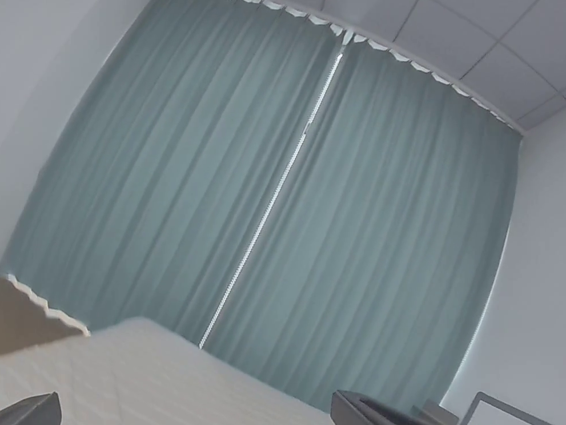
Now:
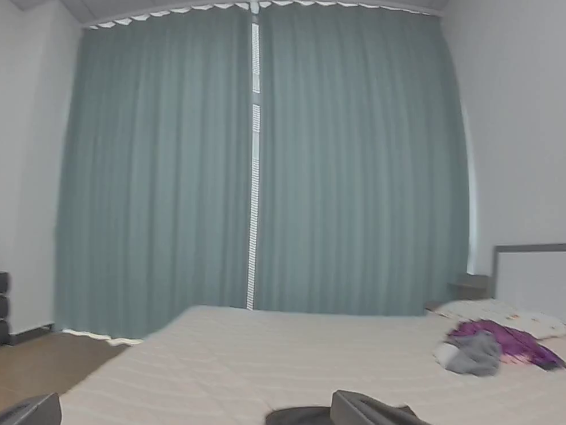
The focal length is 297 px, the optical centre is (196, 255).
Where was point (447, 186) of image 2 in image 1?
[458, 307]
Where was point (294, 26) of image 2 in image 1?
[379, 74]
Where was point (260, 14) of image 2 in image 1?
[349, 46]
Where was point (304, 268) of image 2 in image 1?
[277, 327]
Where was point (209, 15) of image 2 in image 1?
[298, 23]
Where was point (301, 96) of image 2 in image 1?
[355, 147]
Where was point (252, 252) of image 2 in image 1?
[231, 285]
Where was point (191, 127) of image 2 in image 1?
[227, 127]
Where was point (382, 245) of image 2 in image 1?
[368, 339]
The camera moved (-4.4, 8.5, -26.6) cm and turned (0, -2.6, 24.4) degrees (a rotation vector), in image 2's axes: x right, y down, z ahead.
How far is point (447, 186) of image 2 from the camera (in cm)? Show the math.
Match in image 1: (458, 307)
Lens distortion: too large to triangulate
Depth ≈ 173.4 cm
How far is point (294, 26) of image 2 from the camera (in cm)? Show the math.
Match in image 1: (379, 74)
Lens distortion: too large to triangulate
Depth ≈ 195.9 cm
